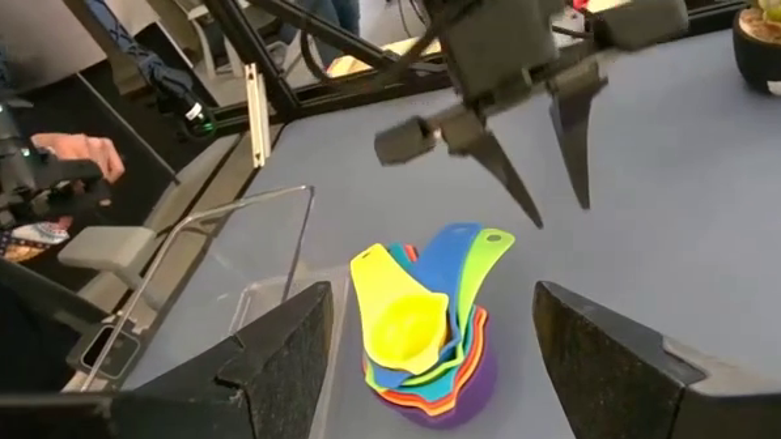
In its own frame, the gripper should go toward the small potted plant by 11.0 inches right and 3.6 inches up.
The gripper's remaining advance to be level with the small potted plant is 10.5 inches.
